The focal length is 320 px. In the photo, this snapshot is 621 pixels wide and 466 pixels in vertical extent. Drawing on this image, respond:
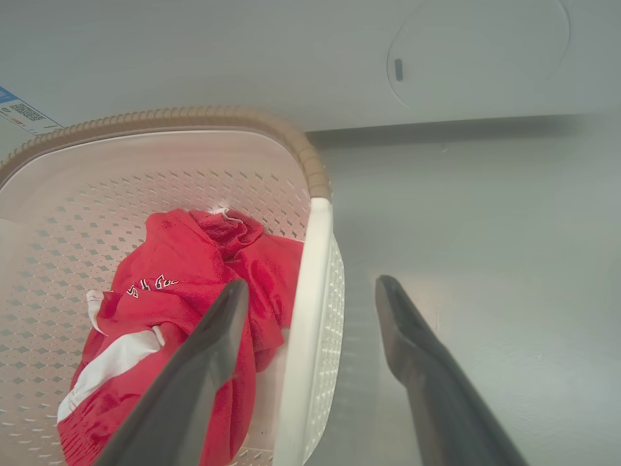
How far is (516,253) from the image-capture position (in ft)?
0.785

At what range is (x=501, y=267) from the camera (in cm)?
24.0

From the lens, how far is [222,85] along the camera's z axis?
0.902 ft

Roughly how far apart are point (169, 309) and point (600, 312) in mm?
305

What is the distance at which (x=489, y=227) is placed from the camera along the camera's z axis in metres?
0.253

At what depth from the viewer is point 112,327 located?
0.240m

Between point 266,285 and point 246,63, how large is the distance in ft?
0.565

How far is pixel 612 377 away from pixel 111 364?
1.046 feet

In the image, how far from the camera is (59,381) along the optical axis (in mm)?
258

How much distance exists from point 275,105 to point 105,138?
0.459 ft

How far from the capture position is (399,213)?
0.931 ft

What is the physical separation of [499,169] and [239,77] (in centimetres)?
22.5

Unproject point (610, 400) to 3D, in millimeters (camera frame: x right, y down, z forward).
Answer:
(189, 105, 185)

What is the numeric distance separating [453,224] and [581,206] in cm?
8.8

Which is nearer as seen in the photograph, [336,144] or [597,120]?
[597,120]

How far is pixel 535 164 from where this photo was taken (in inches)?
10.02

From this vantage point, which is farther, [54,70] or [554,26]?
[54,70]

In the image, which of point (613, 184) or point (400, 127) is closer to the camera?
point (613, 184)

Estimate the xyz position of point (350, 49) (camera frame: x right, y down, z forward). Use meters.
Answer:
(0.028, -0.128, 0.231)

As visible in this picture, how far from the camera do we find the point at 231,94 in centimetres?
28.4

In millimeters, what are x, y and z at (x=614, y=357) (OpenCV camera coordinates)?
(196, 80, 193)
